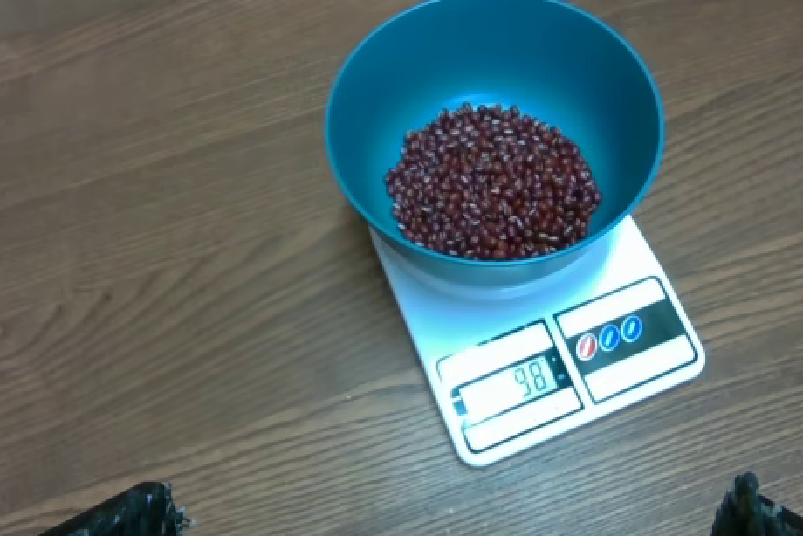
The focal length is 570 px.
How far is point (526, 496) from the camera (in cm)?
31.2
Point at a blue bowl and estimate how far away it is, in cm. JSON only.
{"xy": [524, 53], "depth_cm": 33.4}
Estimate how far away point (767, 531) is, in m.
0.084
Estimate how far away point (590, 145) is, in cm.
33.8
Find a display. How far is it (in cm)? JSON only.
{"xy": [512, 386], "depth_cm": 31.7}
